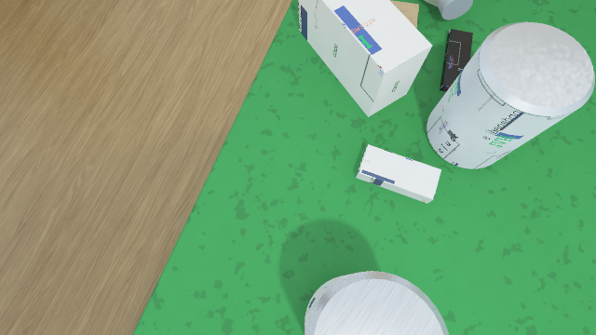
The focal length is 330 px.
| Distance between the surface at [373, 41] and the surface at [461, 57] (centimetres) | 12.6 |
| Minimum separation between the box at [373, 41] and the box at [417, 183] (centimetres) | 3.6 |
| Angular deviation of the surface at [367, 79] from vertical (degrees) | 0 |
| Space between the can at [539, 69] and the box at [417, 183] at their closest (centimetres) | 1.6 |
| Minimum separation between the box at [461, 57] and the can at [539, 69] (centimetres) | 0.6 |
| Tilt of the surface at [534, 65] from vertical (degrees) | 90 |
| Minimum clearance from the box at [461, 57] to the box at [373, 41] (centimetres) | 3.4 |
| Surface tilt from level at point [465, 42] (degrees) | 0 |
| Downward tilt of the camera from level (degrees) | 71 |
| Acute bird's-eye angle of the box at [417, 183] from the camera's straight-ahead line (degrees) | 65 |
